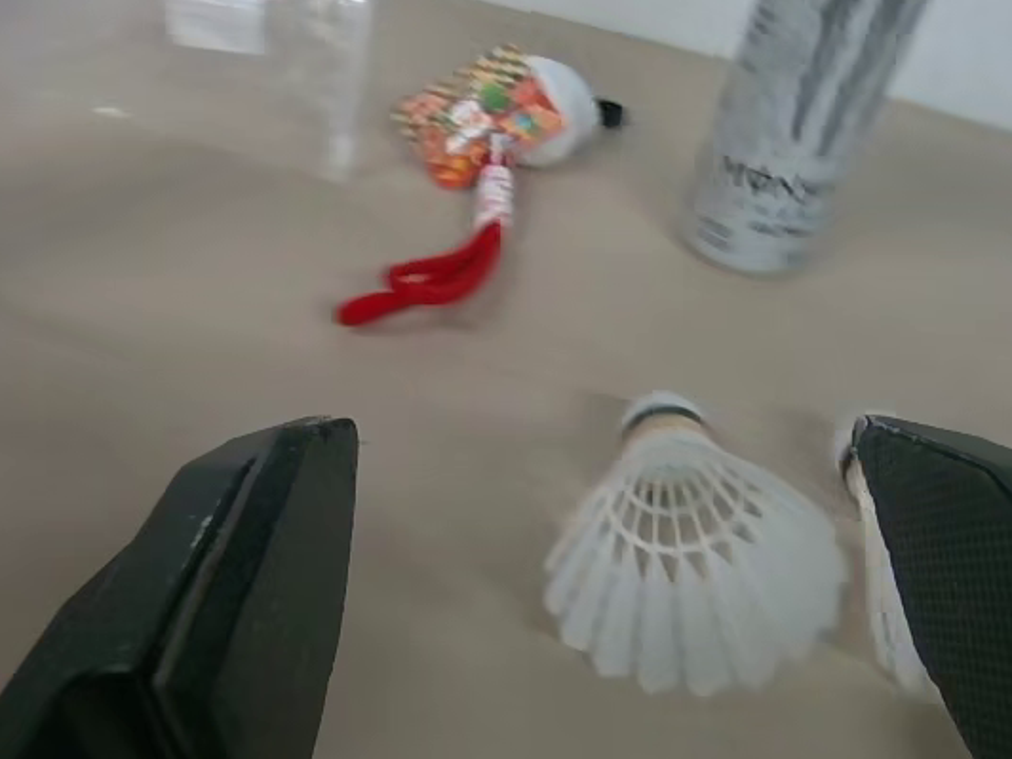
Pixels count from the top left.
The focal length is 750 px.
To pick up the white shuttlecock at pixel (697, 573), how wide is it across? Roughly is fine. 7 cm
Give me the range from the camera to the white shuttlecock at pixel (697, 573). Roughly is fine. 20 cm
